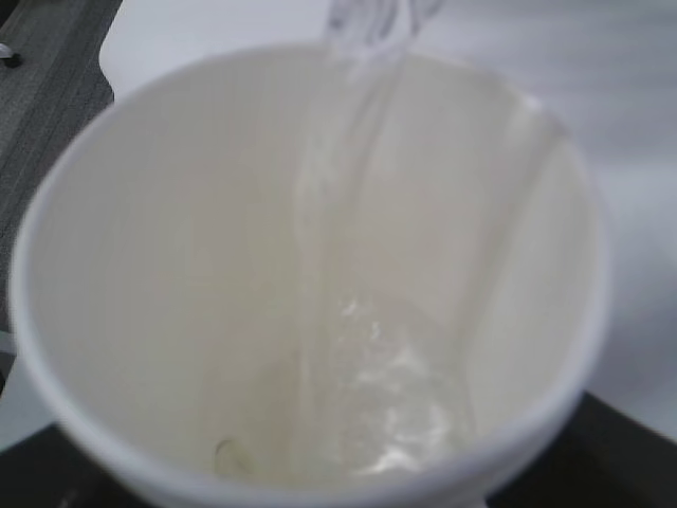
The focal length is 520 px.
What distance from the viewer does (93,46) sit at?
156.0cm

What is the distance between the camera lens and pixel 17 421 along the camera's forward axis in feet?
0.599

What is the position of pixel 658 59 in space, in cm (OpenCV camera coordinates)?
(16.2, -8.9, 26.6)

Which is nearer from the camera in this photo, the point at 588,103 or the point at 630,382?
the point at 630,382

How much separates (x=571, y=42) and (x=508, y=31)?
0.115 feet

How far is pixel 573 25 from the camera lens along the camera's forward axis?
292mm

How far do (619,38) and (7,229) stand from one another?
4.044ft

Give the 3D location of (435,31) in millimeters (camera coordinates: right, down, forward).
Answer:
(55, -119, 306)

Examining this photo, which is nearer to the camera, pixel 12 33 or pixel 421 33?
pixel 421 33

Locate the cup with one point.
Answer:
(159,266)

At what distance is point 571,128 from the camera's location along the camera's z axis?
243 millimetres

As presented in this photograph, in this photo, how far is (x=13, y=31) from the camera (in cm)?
168.2

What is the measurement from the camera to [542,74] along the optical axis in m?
0.269

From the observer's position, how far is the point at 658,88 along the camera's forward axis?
25.3 cm

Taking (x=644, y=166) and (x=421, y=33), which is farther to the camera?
(x=421, y=33)

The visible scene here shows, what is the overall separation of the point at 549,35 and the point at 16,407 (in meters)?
0.306

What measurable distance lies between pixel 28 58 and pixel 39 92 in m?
0.207

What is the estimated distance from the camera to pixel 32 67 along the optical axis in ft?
5.010
